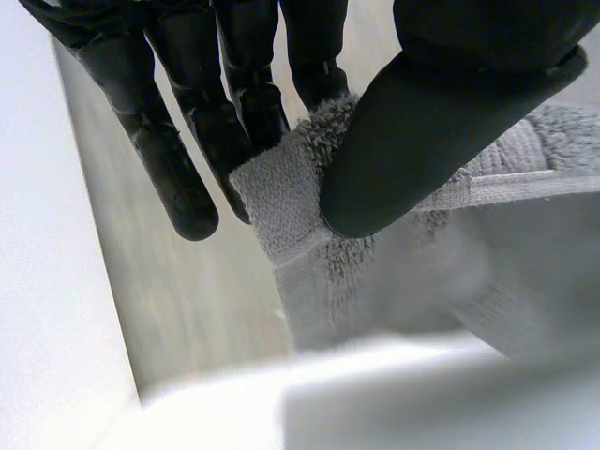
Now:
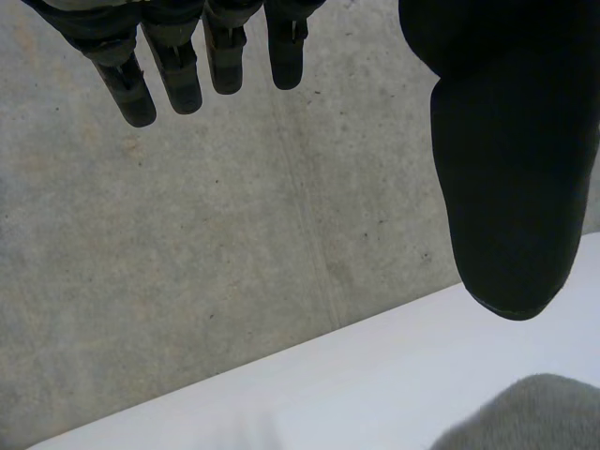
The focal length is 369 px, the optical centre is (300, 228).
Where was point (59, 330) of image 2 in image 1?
[203, 281]
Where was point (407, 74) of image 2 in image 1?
out of view
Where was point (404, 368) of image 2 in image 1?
out of view
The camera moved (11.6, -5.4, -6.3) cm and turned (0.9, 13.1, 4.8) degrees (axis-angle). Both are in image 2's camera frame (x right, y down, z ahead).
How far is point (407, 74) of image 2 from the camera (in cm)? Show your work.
In image 1: out of view, so can't triangulate
Depth ≈ 69.4 cm
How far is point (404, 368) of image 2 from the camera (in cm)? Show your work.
In image 1: out of view, so can't triangulate
Depth ≈ 49.5 cm
